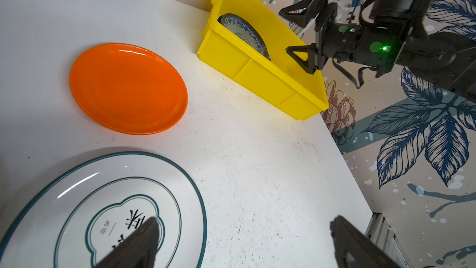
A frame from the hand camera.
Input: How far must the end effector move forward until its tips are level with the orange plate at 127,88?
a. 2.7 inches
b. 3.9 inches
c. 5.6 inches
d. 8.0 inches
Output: d
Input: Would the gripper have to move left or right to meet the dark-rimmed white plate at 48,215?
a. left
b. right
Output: a
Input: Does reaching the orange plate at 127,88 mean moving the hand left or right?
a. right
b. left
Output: b
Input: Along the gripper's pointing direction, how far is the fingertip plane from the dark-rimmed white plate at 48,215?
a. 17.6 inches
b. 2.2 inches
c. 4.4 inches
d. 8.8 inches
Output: b
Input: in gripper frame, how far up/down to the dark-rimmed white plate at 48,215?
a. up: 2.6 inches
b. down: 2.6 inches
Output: b
